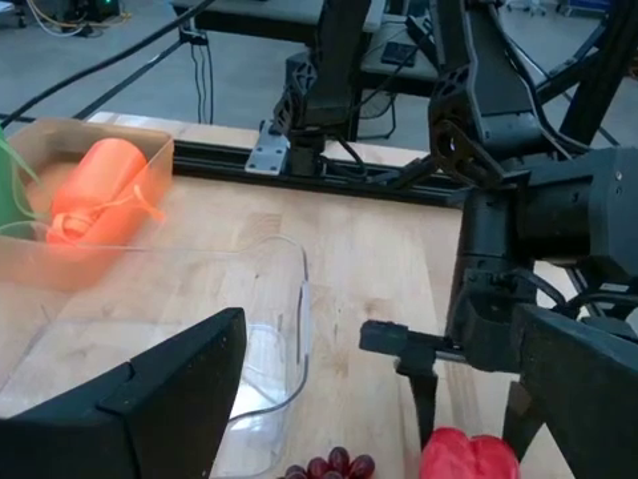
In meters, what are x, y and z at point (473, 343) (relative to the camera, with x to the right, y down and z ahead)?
(0.098, 0.066, 0.268)

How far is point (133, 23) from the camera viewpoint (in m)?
4.28

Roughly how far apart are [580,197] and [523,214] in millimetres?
40

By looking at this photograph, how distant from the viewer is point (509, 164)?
281 millimetres

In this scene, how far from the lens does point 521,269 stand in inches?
10.89

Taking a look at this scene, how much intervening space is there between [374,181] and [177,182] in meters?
0.28

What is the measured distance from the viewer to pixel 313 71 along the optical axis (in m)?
0.54

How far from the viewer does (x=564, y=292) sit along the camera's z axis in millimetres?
502

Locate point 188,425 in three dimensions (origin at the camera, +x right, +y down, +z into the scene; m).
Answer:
(-0.023, 0.033, 0.076)

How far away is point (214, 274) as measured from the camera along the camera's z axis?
18.80 inches

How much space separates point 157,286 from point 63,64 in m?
3.58

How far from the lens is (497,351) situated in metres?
0.26

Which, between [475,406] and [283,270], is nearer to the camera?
[475,406]

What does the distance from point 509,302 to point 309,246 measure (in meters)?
0.29

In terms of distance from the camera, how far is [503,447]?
0.28m

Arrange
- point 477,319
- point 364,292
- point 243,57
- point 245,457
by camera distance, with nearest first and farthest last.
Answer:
point 477,319, point 245,457, point 364,292, point 243,57

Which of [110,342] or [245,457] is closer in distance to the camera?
[245,457]

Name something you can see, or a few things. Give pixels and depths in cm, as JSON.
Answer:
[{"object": "pepper", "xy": [469, 457], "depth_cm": 27.9}]
